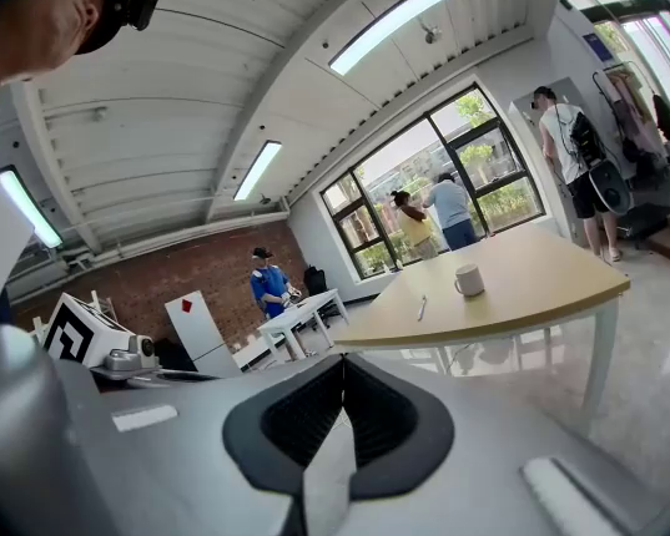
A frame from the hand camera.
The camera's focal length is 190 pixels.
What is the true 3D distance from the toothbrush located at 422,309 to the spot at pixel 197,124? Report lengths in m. My estimate is 2.29m.
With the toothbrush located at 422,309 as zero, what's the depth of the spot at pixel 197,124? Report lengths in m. Around 0.65m, I think.
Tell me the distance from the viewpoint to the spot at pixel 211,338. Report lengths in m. It's 2.19m away.
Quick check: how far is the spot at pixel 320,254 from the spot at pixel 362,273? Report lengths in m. About 0.99m.
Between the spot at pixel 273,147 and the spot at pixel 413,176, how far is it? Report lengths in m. Around 2.10m.
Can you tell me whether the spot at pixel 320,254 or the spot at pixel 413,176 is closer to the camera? The nearer one is the spot at pixel 413,176.
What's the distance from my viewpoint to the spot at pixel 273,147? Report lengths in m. The depth is 1.77m.
